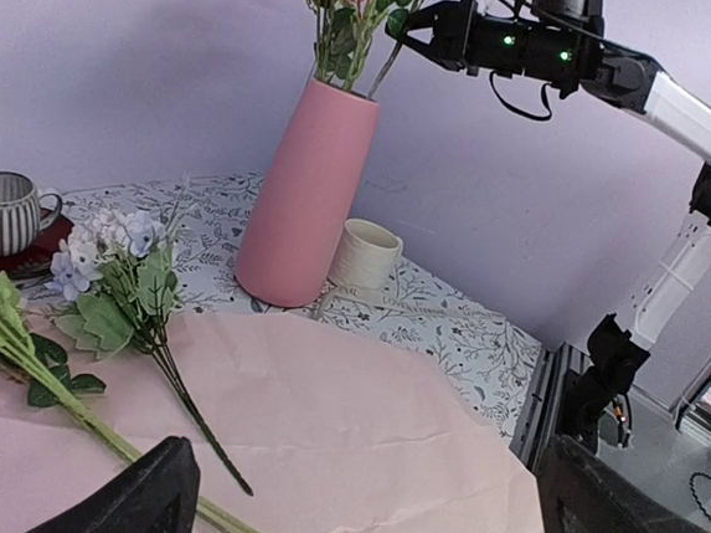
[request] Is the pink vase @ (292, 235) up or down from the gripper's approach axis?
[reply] down
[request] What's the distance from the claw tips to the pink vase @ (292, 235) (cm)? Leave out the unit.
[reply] 40.0
